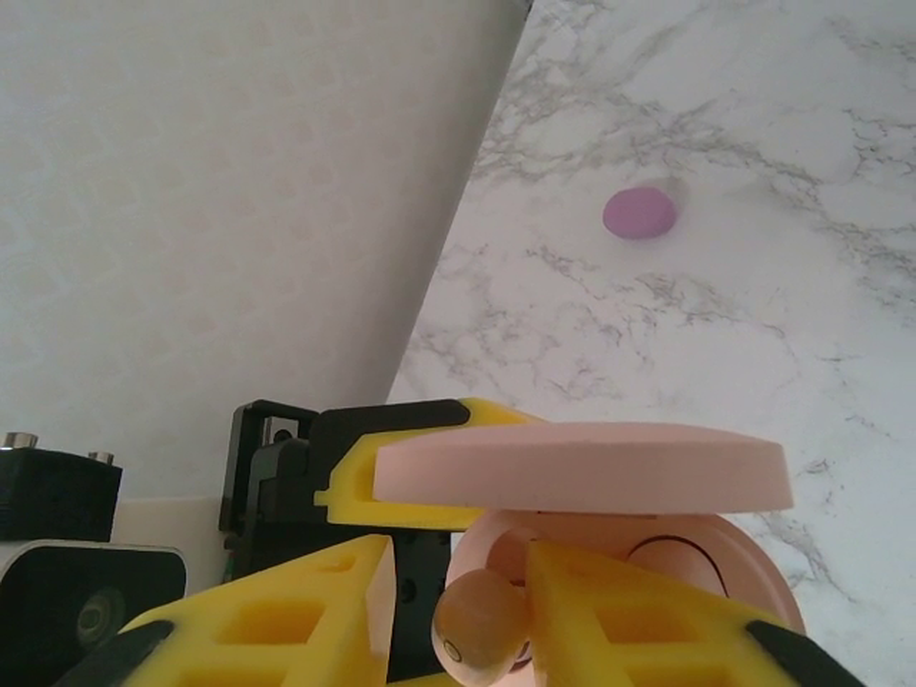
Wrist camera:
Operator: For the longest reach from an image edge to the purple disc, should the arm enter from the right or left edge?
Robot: Left
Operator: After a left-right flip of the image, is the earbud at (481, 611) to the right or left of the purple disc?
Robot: Right
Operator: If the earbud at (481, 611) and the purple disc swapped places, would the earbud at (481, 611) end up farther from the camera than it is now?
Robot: Yes
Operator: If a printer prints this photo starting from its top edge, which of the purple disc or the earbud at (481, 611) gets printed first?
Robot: The purple disc
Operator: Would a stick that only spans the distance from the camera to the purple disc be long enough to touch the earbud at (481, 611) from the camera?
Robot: Yes
